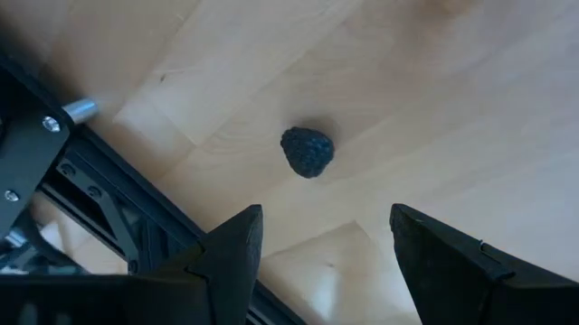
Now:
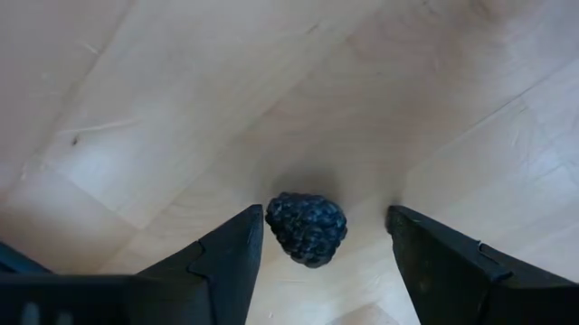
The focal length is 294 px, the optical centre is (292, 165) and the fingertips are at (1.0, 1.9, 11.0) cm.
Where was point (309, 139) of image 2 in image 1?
[316, 89]
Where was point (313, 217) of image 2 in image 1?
[310, 142]
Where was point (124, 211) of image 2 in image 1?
[188, 132]
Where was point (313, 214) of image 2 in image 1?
[310, 141]
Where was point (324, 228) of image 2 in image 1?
[316, 150]
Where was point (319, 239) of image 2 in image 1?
[312, 157]
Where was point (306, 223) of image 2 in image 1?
[305, 146]
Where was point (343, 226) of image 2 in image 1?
[332, 152]
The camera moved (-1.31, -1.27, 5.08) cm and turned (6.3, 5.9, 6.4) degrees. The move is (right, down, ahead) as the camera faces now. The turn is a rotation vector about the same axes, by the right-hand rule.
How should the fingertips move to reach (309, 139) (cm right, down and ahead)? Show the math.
Same point in image 1: (316, 89)
Lens distortion: small
Corrected for the turn = (316, 89) rotated by (-6.3, -5.9, -6.4) degrees = (279, 122)
Disparity in x = 279 - 309 = -30 px
Pixels from centre = 279 - 292 = -13 px
Depth = (focal length × move right - pixels from centre × move ahead) / disparity = (294 × (-1.31) - (-13) × 5.08) / (-30) = (-385.14 - (-66.04)) / (-30) = -319.1 / (-30) = 10.6 cm
Right of the camera = (x - centre x) × depth / focal length = (309 - 292) × 10.6 / 294 = 0.6 cm
Down from the camera = (y - centre y) × depth / focal length = (139 - 165) × 10.6 / 294 = -0.9 cm
Offset = (right, down, depth) - fingertips = (0.6, -0.9, 10.6) - (1.0, 1.9, 11.0) = (-0.4, -2.8, -0.4) cm
Would the fingertips close on that exact spot? no
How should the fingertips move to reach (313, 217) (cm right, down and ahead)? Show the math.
Same point in image 1: (310, 142)
Lens distortion: small
Corrected for the turn = (310, 142) rotated by (-6.3, -5.9, -6.4) degrees = (279, 174)
Disparity in y = 174 - 217 = -43 px
Pixels from centre = 174 - 165 = 9 px
Depth = (focal length × move down - pixels from centre × move ahead) / disparity = (294 × (-1.27) - 9 × 5.08) / (-43) = (-373.38 - 45.72) / (-43) = -419.1 / (-43) = 9.7 cm
Right of the camera = (x - centre x) × depth / focal length = (313 - 292) × 9.7 / 294 = 0.7 cm
Down from the camera = (y - centre y) × depth / focal length = (217 - 165) × 9.7 / 294 = 1.7 cm
Offset = (right, down, depth) - fingertips = (0.7, 1.7, 9.7) - (1.0, 1.9, 11.0) = (-0.3, -0.2, -1.3) cm
Would the fingertips close on that exact spot? yes
